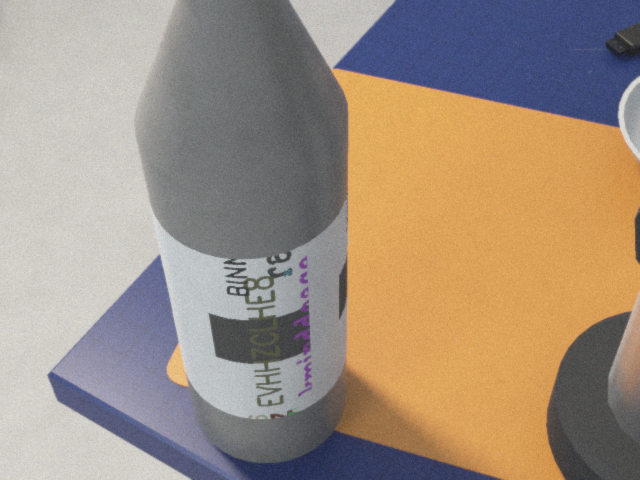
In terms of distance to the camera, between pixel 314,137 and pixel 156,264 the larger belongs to pixel 156,264.
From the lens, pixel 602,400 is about 45.2 cm away.
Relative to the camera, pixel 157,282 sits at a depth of 54.7 cm.
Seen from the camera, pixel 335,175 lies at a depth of 35.5 cm.
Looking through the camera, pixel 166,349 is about 51.8 cm away.
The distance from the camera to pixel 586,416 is 44.7 cm.
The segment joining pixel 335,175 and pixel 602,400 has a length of 18.2 cm.
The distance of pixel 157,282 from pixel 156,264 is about 1.3 cm.
